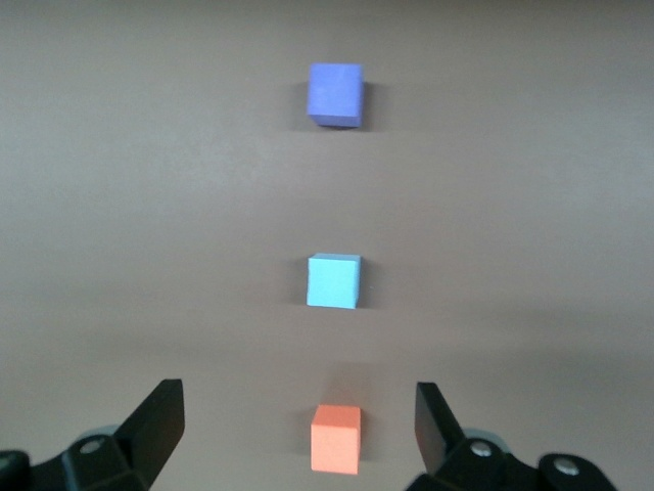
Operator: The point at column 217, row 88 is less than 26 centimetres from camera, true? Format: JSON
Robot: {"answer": false}
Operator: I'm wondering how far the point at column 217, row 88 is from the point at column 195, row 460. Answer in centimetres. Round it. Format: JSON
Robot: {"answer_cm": 56}
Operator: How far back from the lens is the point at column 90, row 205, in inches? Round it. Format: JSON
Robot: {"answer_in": 23}
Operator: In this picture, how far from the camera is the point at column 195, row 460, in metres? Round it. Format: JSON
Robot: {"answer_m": 0.61}
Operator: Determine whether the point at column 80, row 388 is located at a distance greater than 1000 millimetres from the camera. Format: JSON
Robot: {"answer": false}
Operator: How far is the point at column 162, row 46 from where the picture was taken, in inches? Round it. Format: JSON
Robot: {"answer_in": 22}
